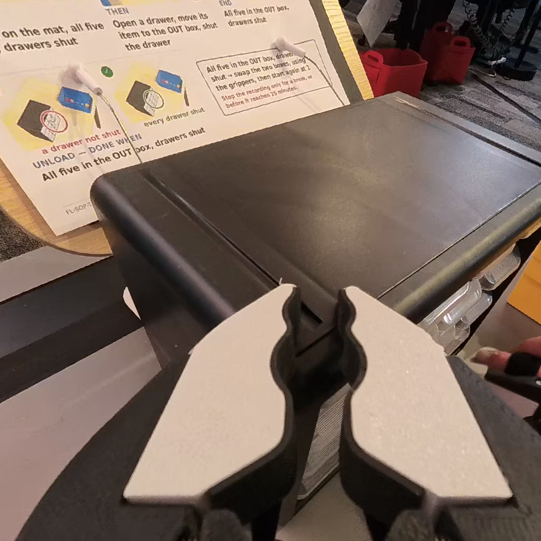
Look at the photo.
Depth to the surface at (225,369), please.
3.5 inches
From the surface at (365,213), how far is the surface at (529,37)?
176.5 inches
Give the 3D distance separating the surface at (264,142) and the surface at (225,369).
7.0 inches
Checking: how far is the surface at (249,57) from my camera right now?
12.9 inches
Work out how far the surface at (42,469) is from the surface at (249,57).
14.5 inches
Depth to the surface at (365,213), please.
7.4 inches
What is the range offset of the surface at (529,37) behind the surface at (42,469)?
122.0 inches
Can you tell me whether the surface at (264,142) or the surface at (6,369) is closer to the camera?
the surface at (264,142)
